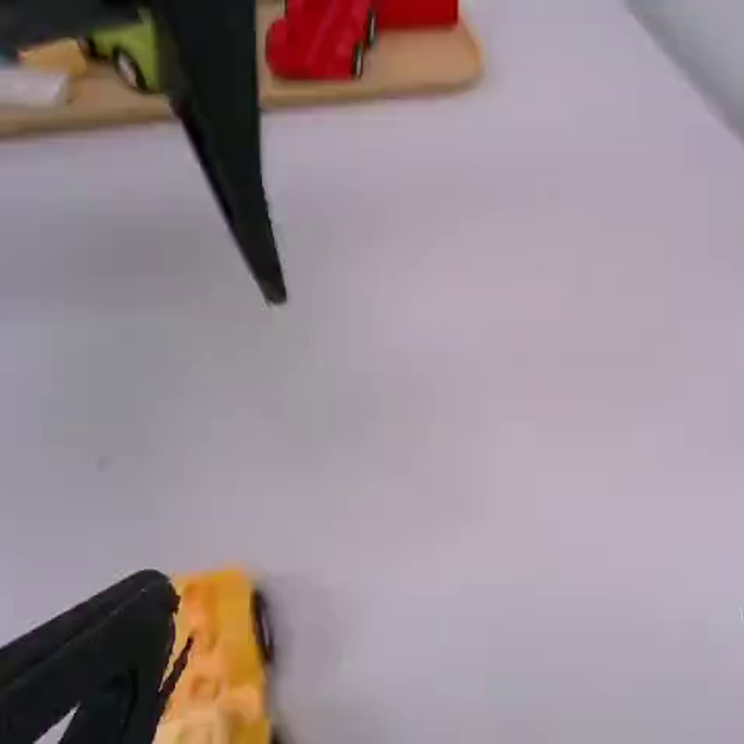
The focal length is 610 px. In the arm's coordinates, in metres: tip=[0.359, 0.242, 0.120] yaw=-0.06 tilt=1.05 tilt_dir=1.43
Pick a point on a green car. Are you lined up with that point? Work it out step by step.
Green car: at (127, 47)
Spot straight below the gripper: (415, 708)
Gap right in the image: about -0.189 m
Gap up in the image: about 0.349 m
Image right, in the arm's axes = (cos(yaw), sin(yaw)) = (cos(-0.06), sin(-0.06)) = (0.998, -0.060)
Image up, in the arm's axes = (-sin(yaw), cos(yaw)) = (0.060, 0.998)
Move = gap right * image right + gap up * image up = -0.189 * (0.998, -0.060) + 0.349 * (0.060, 0.998) = (-0.168, 0.360) m
Goal = tip + move = (0.359, 0.242) + (-0.168, 0.360) = (0.191, 0.602) m
Length of the move = sqrt((-0.168)^2 + 0.360^2) = 0.397 m
Lined up (within 0.02 m)? 0.397 >= 0.02, so no
